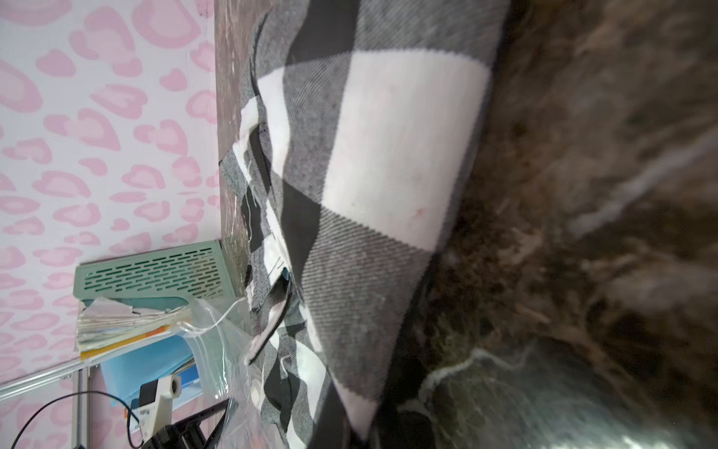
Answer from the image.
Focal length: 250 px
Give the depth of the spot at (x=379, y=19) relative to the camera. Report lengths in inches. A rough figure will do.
It's roughly 2 in from the lens.
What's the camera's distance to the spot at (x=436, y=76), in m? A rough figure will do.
That's 0.06 m.
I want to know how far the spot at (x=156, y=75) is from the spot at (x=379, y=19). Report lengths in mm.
About 466 mm.
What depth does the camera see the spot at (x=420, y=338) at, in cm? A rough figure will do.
Estimated at 12 cm.
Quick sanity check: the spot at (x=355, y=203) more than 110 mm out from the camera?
No
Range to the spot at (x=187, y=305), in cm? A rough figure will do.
Looks like 55 cm.
